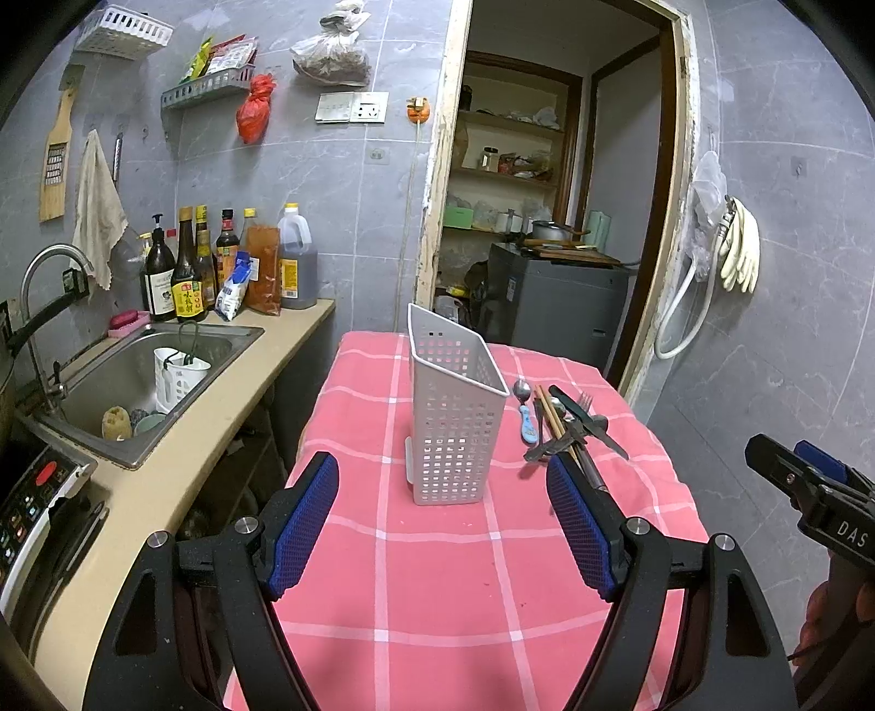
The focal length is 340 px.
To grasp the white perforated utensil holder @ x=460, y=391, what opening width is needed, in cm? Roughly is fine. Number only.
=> 7
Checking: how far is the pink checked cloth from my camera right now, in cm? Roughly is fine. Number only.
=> 21
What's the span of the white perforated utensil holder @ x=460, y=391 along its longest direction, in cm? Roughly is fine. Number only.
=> 18
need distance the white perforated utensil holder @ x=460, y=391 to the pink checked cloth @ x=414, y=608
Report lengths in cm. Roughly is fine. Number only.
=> 17
